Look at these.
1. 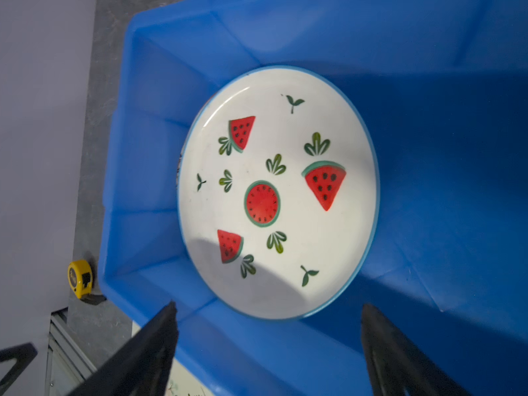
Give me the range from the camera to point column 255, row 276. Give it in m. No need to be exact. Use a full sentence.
From the lens, point column 255, row 276 is about 0.20m away.
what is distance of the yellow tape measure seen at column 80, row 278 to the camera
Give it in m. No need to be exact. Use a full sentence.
The image puts the yellow tape measure seen at column 80, row 278 at a depth of 0.42m.
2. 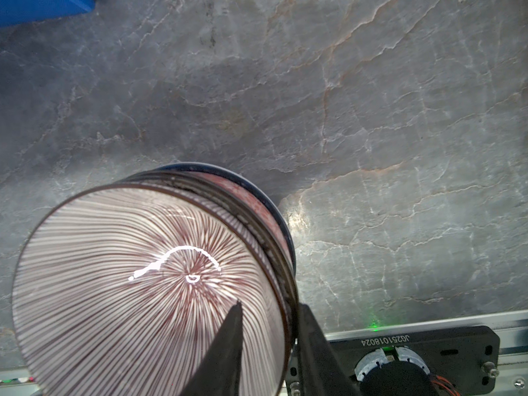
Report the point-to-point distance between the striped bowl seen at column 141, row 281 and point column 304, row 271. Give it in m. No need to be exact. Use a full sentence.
The distance of the striped bowl seen at column 141, row 281 from point column 304, row 271 is about 0.13m.
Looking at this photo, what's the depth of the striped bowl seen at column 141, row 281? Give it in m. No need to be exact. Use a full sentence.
The distance from the camera to the striped bowl seen at column 141, row 281 is 0.13m.
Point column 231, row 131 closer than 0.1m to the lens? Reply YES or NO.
NO
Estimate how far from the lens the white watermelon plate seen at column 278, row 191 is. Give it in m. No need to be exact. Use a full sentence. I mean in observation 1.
The white watermelon plate seen at column 278, row 191 is at a depth of 0.19m.
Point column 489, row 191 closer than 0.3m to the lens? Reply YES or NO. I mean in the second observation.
YES
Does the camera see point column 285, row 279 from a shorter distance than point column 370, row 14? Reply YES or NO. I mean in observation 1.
NO
